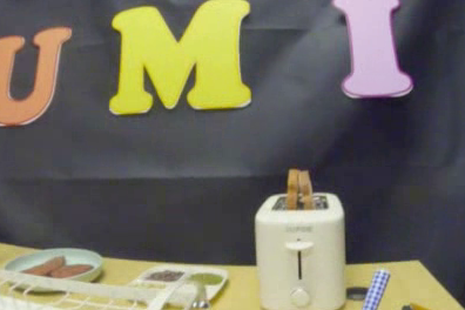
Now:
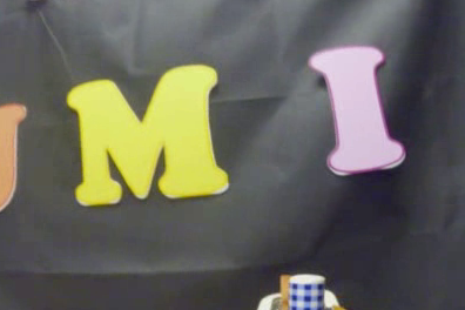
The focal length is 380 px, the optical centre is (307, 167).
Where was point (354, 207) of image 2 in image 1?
[363, 130]
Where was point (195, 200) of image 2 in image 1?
[218, 112]
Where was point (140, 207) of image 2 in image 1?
[167, 117]
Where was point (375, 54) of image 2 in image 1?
[392, 0]
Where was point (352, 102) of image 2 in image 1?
[368, 37]
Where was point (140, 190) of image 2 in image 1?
[169, 101]
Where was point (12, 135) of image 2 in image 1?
[55, 53]
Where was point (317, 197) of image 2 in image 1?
[330, 116]
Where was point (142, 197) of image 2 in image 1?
[170, 108]
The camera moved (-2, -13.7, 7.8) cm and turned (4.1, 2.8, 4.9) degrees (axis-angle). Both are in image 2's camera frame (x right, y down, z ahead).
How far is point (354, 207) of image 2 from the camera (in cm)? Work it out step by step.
Same point in image 1: (363, 130)
Lens distortion: too large to triangulate
Estimated depth ~ 79.0 cm
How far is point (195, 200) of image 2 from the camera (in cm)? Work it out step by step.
Same point in image 1: (218, 112)
Lens distortion: too large to triangulate
Estimated depth ~ 75.1 cm
